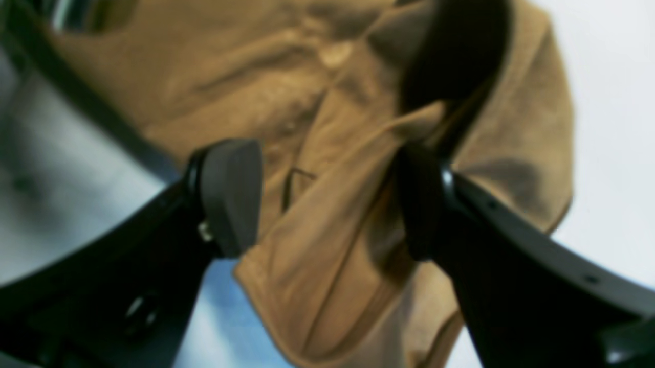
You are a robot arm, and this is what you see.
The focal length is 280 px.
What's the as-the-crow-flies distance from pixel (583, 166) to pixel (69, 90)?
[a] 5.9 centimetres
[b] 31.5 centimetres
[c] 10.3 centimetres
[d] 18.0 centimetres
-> b
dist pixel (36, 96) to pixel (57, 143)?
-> 2.0 centimetres
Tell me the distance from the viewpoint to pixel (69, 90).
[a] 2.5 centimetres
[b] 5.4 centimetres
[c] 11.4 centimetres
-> c
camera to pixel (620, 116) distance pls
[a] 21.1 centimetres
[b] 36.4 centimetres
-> a
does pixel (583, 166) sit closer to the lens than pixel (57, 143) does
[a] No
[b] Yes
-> a
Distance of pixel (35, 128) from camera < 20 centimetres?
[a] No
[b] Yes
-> b
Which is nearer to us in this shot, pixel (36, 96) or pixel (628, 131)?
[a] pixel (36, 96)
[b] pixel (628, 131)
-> a
